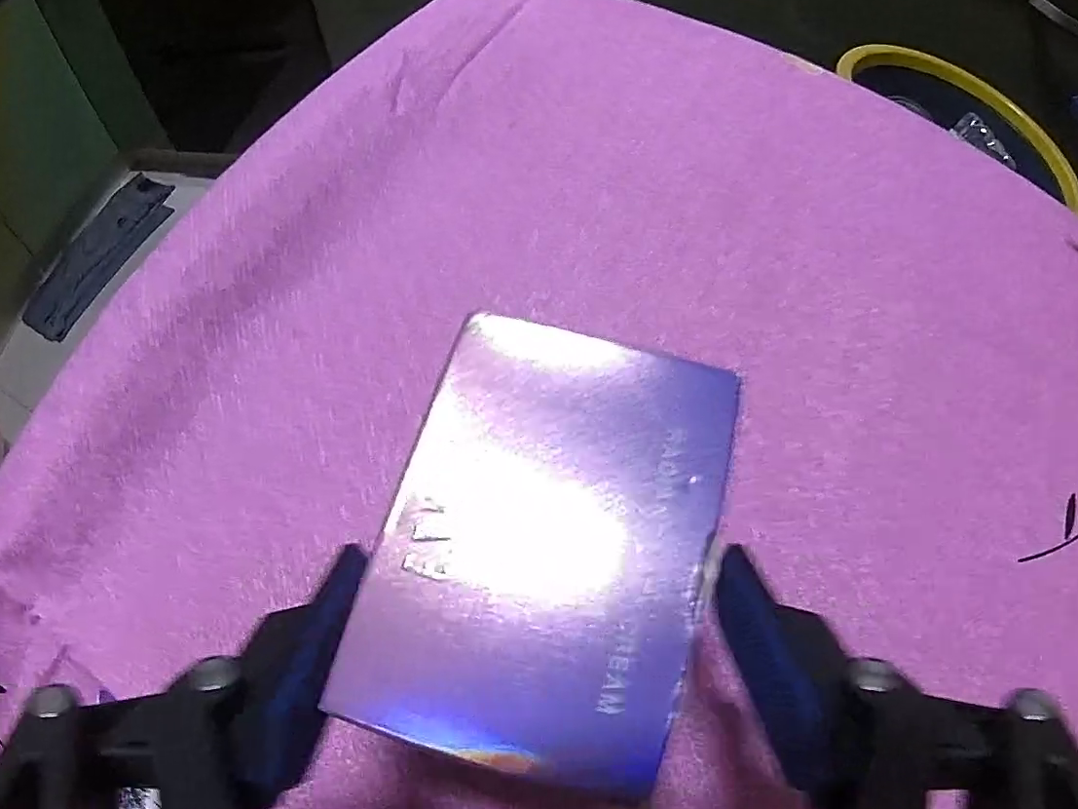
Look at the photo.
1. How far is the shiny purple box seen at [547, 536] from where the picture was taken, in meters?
Approx. 0.092 m
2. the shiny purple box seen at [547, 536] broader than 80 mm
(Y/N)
N
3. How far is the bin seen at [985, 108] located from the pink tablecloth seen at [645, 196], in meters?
Approx. 0.431 m
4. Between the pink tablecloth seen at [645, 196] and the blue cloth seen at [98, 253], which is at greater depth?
The blue cloth
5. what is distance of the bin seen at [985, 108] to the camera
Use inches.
Approx. 15.0 in
